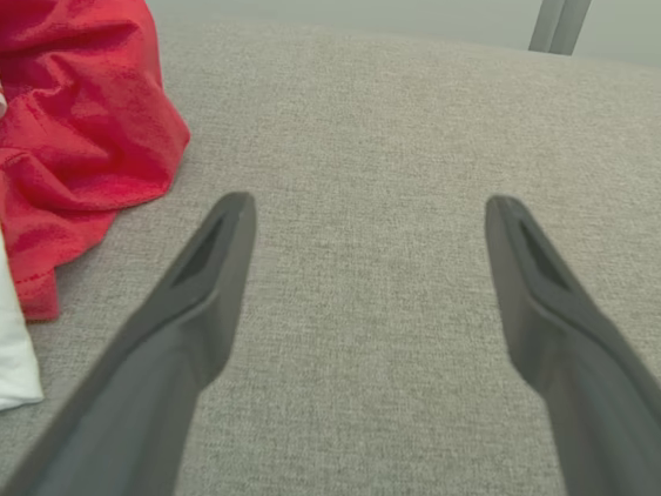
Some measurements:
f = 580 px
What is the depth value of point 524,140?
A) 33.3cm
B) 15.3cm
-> A
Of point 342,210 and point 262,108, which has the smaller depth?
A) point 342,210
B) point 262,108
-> A
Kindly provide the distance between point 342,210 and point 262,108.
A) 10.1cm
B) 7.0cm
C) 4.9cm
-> A
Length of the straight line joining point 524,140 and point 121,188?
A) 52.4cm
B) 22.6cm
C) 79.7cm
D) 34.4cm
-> B
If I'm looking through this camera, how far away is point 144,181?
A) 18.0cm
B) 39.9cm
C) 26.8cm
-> C
